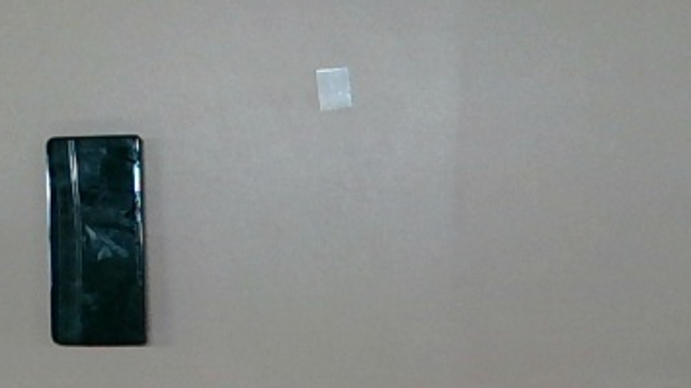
What distance separates the object near (100, 238) from the camera, in cm? Digits only.
56.7

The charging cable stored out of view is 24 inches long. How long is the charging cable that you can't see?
The charging cable is 24 inches long.

Tell me how long the object near (100, 238) is, end to end. In cm, please. Digits only.
15.6

I'm curious how wide the object near (100, 238) is. In cm, please. Digits only.
7.1

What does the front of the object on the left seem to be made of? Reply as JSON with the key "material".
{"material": "glass or glossy plastic"}

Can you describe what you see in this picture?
A dark, glossy rectangular object that looks like a phone lies on a plain grayish-beige surface, with a small pale square piece farther up.

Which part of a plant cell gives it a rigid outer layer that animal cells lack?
The cell wall

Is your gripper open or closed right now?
Can't tell; no gripper in view

